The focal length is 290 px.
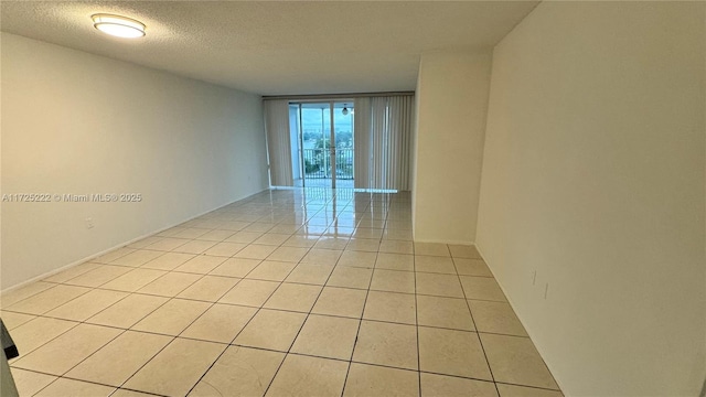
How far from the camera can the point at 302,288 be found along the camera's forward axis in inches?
100.0

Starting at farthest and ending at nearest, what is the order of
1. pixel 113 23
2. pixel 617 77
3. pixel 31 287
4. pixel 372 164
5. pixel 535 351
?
pixel 372 164 → pixel 31 287 → pixel 113 23 → pixel 535 351 → pixel 617 77

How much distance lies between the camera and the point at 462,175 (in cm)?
332

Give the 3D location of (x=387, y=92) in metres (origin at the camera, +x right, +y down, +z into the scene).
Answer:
(0.73, -2.23, 6.09)

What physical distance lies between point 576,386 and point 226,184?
5550 mm

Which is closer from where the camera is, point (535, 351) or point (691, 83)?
point (691, 83)

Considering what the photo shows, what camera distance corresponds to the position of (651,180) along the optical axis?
98cm

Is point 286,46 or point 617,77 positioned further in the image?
point 286,46

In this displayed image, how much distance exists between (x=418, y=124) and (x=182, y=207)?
12.1 ft

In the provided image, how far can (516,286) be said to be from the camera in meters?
2.19

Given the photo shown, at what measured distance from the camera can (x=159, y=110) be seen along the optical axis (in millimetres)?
3945

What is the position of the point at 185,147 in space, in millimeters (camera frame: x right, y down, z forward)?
(-2566, -788, 4473)

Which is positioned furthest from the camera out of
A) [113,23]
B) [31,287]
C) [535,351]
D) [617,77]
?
[31,287]

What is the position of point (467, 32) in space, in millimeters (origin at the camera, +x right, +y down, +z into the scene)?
(975, -1418, 2488)

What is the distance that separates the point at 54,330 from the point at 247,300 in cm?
126

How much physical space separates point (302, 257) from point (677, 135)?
9.47 feet

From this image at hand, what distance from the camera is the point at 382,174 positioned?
22.1 feet

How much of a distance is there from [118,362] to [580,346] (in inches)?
99.1

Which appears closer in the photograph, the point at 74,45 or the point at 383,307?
the point at 383,307

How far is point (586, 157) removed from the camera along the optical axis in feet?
4.50

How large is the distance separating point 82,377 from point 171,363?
450 mm

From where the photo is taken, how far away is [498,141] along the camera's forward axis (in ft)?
8.89

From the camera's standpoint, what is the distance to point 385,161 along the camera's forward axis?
6645 millimetres
